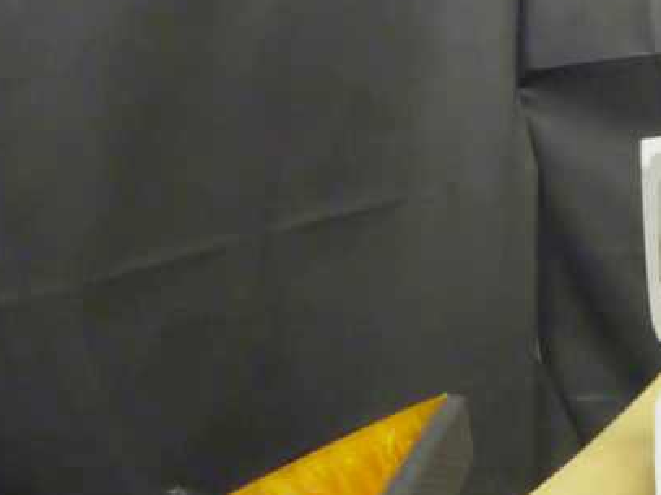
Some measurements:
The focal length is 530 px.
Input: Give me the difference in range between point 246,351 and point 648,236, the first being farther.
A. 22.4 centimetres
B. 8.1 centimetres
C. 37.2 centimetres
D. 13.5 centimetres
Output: C
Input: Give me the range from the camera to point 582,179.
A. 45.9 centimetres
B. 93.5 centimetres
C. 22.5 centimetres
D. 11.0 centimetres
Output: B
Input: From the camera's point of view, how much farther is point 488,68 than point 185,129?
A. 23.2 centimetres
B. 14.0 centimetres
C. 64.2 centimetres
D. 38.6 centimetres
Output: A
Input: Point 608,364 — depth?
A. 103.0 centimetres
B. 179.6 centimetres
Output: A
